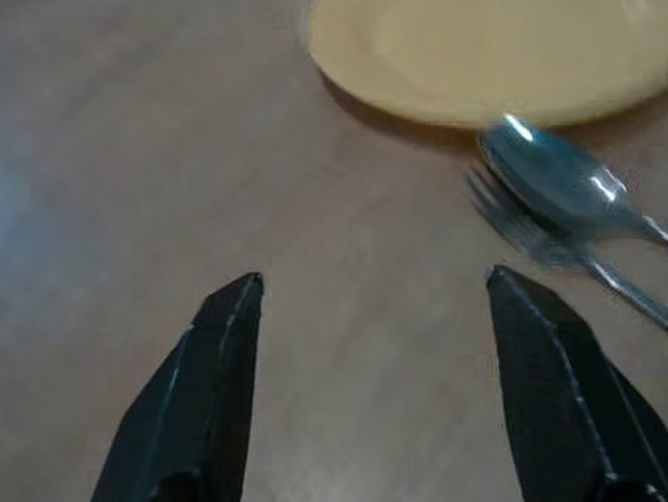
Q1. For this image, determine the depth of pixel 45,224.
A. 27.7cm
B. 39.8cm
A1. A

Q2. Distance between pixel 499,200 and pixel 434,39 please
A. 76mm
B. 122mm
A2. B

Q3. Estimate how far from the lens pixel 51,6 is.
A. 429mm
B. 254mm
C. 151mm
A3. A

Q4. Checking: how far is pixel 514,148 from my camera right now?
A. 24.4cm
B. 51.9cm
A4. A

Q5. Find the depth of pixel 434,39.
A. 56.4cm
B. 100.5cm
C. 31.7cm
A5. C

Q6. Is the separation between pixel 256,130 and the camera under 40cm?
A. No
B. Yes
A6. B

